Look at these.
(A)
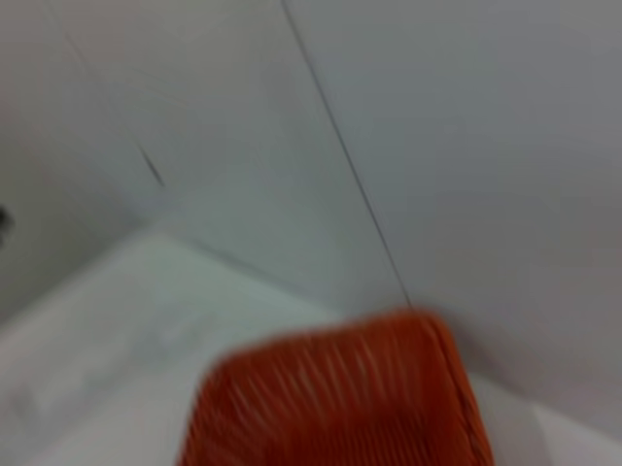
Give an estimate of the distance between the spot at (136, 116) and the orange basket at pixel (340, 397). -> 38.7 cm.
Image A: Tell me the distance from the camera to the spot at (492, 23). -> 27.3 cm.
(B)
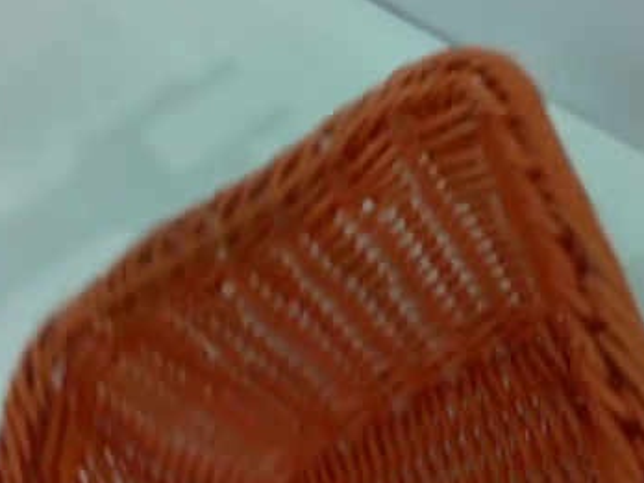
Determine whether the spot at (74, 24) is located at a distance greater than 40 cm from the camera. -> Yes.
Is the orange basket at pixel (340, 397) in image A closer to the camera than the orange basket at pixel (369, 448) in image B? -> No.
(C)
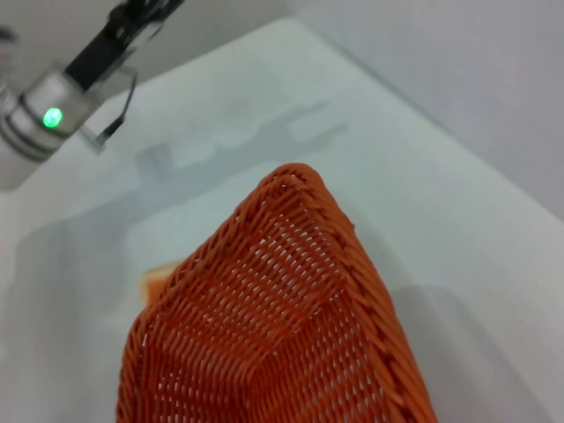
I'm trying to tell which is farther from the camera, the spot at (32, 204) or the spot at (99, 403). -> The spot at (32, 204).
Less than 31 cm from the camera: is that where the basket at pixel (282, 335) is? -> No.
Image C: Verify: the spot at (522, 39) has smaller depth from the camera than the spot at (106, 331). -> Yes.
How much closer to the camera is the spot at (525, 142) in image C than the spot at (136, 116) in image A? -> 21.8 cm.
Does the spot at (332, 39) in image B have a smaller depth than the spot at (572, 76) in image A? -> No.
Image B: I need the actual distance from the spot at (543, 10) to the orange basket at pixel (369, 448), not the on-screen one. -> 18.1 cm.
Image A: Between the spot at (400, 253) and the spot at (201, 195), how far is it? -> 30.5 cm.
